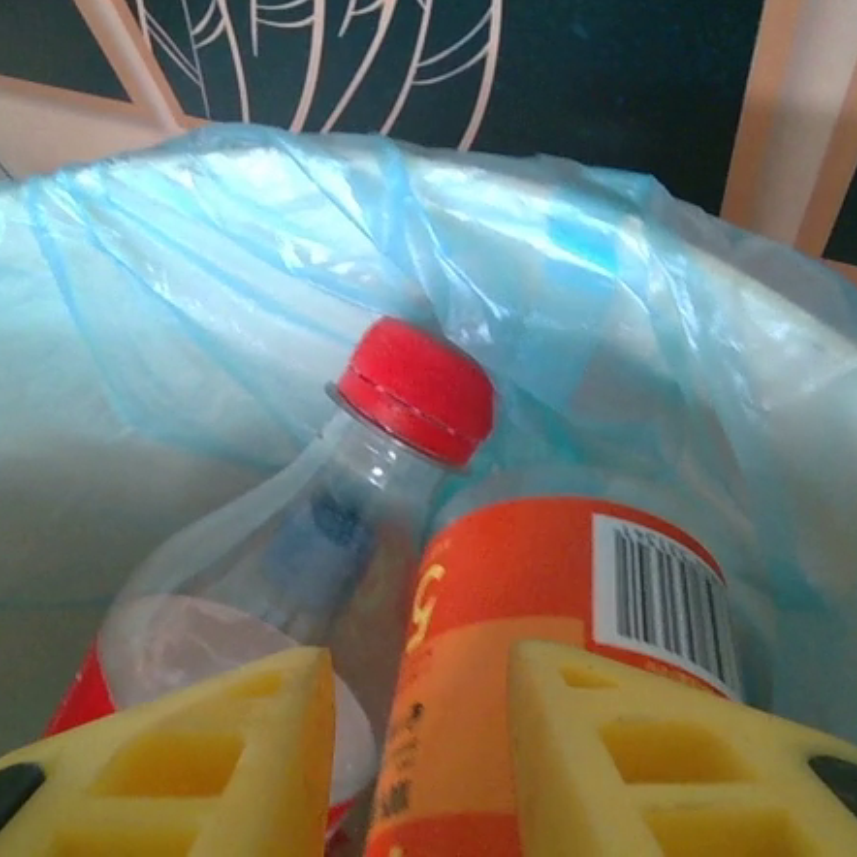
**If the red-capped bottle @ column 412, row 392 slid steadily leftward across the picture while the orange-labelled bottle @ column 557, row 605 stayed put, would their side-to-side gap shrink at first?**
no

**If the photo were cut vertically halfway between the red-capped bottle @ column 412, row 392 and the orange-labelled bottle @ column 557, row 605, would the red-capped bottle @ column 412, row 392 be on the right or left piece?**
left

